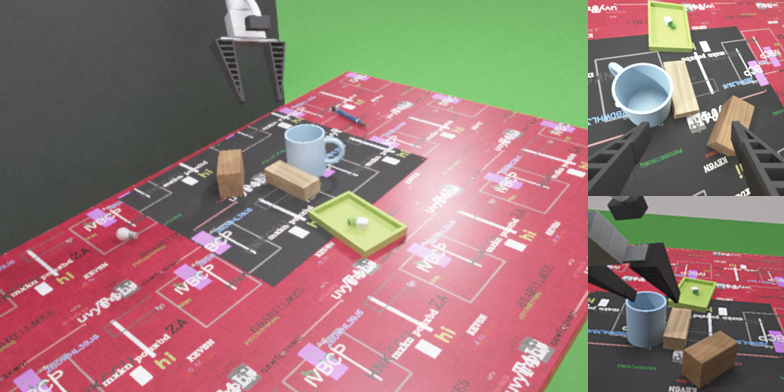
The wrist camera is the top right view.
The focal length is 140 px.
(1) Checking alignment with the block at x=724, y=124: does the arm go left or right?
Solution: right
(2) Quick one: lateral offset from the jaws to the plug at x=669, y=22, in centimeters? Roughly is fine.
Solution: left: 6
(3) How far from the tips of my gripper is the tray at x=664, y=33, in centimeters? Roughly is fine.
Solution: 28
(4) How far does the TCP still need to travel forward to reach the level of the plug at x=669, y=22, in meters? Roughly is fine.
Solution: 0.25
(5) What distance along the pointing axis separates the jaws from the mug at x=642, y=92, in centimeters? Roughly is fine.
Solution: 14
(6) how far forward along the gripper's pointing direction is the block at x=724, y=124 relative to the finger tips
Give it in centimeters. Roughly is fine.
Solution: 9
